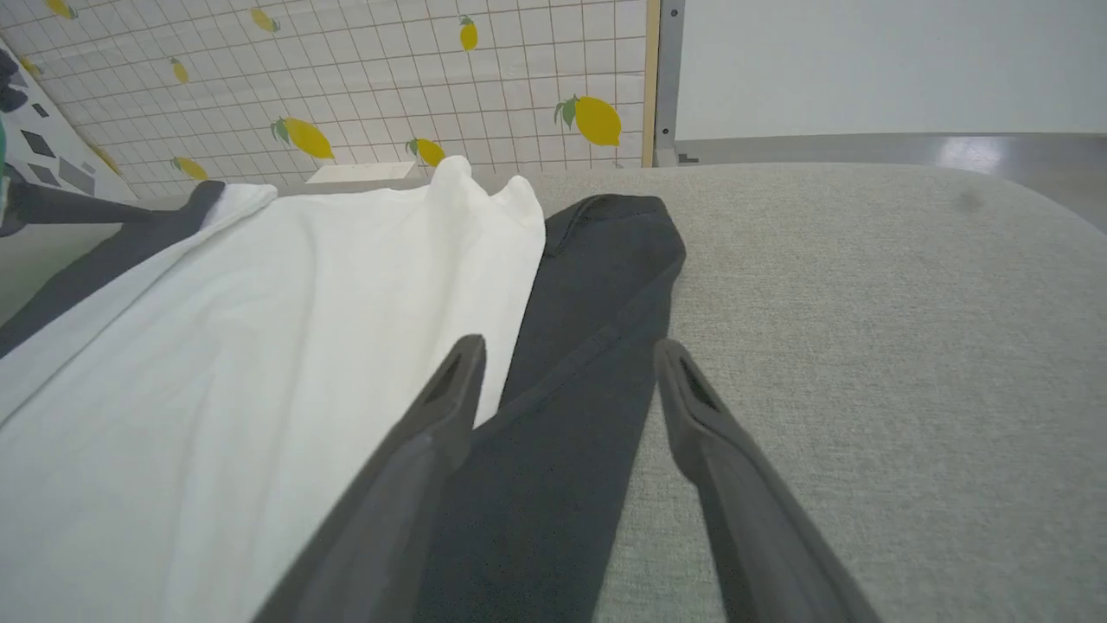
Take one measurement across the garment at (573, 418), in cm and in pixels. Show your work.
Real size: about 5.3 cm
Edges: (502, 399), (638, 436)
Apparent size = sqrt((638 - 502)^2 + (436 - 399)^2) = 141 px
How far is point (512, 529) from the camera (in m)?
0.132
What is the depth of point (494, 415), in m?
0.162
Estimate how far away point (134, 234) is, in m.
0.320
